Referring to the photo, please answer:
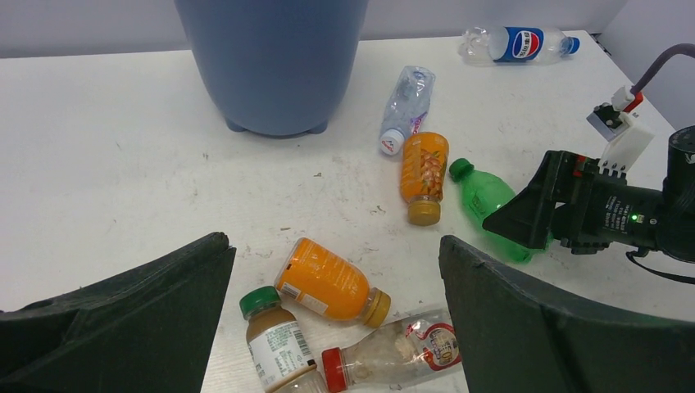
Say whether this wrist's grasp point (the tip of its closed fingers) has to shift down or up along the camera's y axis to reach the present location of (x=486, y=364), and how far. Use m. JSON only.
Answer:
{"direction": "down", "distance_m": 0.029}

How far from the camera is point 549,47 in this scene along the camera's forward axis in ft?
2.164

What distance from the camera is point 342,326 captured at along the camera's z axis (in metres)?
0.389

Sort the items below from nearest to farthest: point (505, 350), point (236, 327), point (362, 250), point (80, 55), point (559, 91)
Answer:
point (505, 350), point (236, 327), point (362, 250), point (80, 55), point (559, 91)

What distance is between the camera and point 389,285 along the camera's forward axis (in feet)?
1.380

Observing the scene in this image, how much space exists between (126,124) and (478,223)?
504 mm

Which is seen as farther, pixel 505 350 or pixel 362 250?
pixel 362 250

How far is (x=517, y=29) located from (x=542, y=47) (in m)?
0.069

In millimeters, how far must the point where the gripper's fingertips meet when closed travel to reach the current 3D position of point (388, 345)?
237

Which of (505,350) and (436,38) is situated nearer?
(505,350)

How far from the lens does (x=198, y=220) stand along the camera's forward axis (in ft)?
1.424

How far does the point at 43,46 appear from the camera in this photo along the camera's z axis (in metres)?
0.529

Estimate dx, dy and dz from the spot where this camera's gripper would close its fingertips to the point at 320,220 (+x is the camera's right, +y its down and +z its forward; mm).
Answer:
(-27, 8, 304)

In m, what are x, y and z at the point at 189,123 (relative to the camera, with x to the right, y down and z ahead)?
(-0.223, -0.111, 0.506)

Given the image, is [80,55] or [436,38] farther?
[436,38]

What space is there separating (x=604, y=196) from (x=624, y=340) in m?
0.345

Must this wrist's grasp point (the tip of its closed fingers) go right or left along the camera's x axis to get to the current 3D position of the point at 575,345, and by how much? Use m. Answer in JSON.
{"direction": "right", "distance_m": 0.044}

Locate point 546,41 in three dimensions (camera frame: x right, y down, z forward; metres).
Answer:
(0.372, -0.296, 0.651)

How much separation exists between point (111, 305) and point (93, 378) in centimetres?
1.4

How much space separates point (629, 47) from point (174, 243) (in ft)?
3.058

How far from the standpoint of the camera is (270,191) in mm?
466

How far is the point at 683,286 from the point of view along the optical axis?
465mm

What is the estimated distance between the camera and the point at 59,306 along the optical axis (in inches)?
2.84

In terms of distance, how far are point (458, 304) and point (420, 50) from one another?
62.5cm

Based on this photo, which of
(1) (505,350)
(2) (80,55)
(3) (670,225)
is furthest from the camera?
(2) (80,55)

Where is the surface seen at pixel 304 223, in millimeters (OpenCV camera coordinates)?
(-52, 28, 449)

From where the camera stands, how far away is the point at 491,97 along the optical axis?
2.009ft
